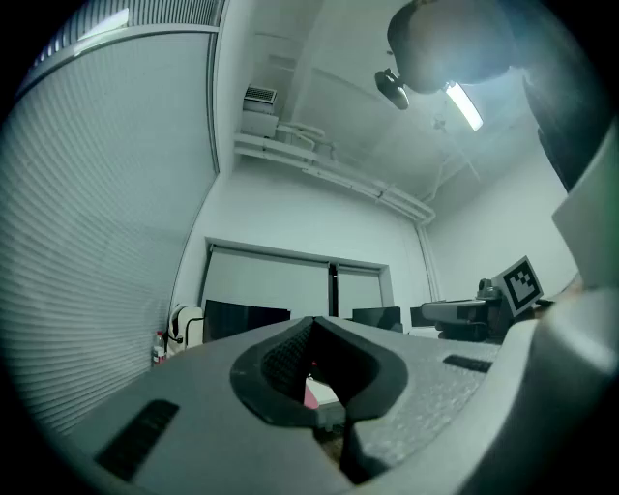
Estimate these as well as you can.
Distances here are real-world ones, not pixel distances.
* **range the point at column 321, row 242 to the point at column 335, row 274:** 1.5 feet
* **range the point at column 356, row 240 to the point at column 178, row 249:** 6.0 feet
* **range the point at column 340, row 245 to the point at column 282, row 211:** 2.6 feet
